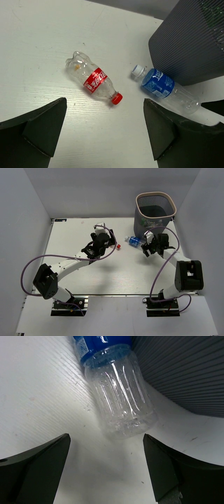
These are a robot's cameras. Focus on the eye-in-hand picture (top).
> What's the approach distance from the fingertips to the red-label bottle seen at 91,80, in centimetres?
12.5 centimetres
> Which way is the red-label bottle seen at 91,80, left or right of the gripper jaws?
left
